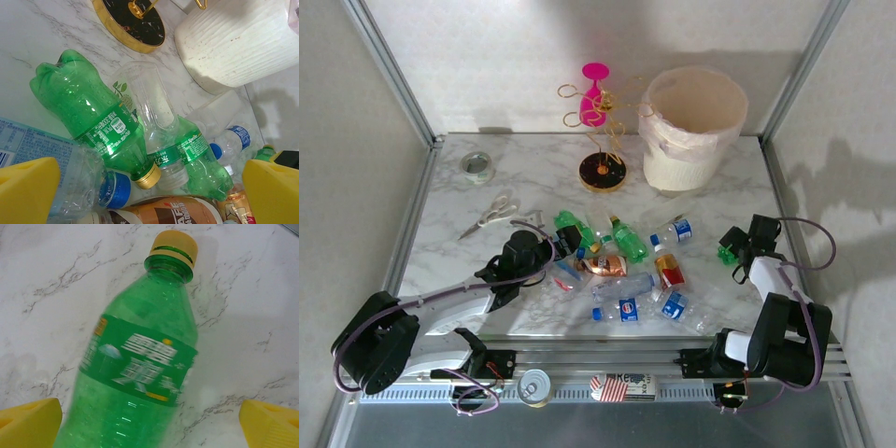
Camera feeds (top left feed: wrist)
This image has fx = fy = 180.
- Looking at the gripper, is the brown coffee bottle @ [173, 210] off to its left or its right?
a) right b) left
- a)
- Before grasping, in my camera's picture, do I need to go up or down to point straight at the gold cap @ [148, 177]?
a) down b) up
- a)
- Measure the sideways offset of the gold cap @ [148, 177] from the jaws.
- left 0.3 cm
